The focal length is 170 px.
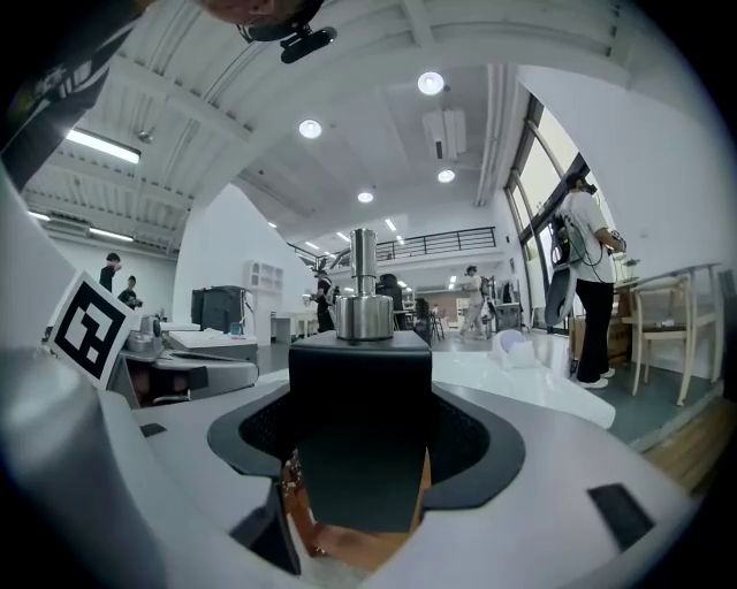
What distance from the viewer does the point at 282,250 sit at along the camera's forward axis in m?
4.498

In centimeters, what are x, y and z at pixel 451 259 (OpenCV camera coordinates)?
(290.2, -125.0, 547.6)

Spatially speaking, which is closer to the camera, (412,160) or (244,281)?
(244,281)

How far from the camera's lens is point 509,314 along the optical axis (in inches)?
142.00

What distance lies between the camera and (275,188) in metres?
5.632

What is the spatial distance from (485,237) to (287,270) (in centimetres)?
643.5

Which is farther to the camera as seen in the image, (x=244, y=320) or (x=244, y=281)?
(x=244, y=281)

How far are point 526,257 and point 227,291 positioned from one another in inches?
258.00

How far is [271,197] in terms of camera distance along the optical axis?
6040 millimetres

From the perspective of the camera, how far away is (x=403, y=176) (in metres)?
5.287

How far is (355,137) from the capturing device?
3899mm

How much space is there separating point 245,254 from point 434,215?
6288 mm

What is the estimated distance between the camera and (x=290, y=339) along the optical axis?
12.778ft

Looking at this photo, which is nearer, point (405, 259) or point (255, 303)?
point (255, 303)

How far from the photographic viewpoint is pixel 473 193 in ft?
16.962

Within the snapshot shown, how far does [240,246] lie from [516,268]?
6.914m

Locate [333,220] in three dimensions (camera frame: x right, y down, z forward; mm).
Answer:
(-1470, -3420, 7386)

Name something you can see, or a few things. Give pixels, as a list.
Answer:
- dispenser (361,391)
